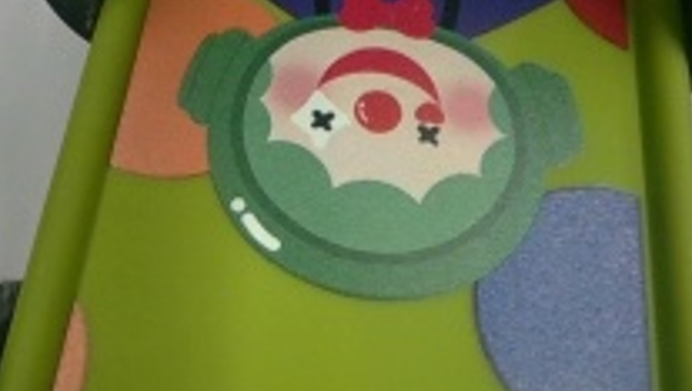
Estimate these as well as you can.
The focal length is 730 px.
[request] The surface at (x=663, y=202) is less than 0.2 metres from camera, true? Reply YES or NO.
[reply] YES
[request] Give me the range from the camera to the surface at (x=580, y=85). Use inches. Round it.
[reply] About 4 inches
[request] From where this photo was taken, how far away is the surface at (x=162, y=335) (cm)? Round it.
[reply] About 8 centimetres
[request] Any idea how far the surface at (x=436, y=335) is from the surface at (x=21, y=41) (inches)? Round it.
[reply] About 7 inches
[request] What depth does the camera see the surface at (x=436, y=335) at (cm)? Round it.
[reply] About 8 centimetres
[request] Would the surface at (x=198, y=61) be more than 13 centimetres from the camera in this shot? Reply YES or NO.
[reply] NO
